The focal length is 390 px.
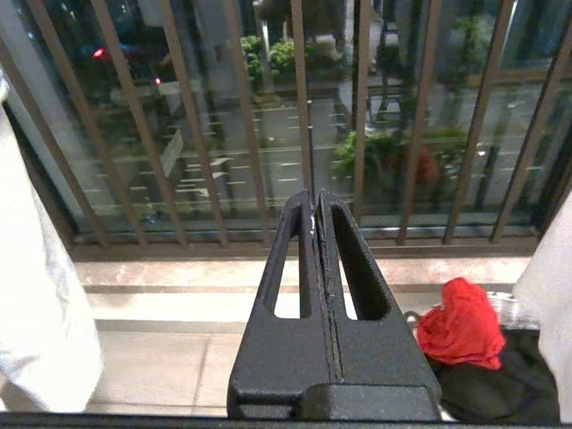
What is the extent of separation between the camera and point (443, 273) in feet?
3.325

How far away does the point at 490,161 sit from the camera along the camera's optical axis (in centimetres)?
94.8

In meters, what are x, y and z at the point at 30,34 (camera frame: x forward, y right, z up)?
(0.865, -0.578, 0.407)

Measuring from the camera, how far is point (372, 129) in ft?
2.962

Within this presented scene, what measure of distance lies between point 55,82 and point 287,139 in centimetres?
57.7

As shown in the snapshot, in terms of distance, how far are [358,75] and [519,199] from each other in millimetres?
555

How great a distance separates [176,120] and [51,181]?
1.506ft

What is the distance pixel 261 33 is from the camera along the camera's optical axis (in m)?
0.799

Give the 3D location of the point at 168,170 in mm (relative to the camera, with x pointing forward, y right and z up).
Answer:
(1030, -314, 117)

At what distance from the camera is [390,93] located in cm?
84.8

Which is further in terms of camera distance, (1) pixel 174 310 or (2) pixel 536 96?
(1) pixel 174 310

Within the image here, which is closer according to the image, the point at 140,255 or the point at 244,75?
the point at 244,75

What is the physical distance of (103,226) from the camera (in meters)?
1.162

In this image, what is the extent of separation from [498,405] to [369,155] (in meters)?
0.596

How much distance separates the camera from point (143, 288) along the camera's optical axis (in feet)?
3.657

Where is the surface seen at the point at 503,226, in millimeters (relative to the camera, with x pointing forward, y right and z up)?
(1006, 561, -30)

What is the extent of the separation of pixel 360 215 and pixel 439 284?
0.268 meters

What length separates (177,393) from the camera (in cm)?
104.6

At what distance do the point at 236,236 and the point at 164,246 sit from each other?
23.2 cm

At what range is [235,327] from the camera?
117.7 cm
